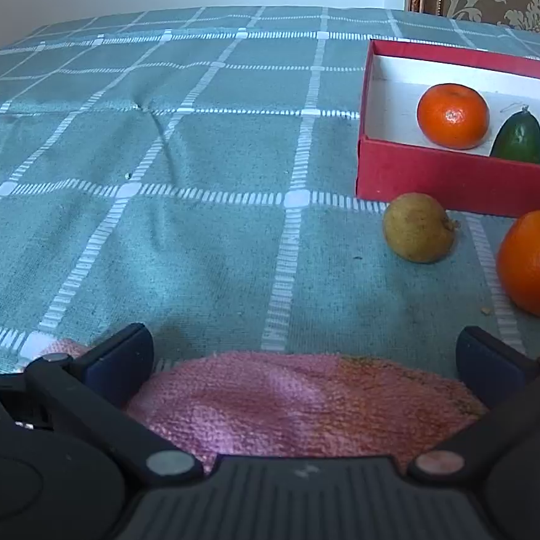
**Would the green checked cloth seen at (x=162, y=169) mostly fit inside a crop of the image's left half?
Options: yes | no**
yes

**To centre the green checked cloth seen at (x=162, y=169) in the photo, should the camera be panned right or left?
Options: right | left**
left

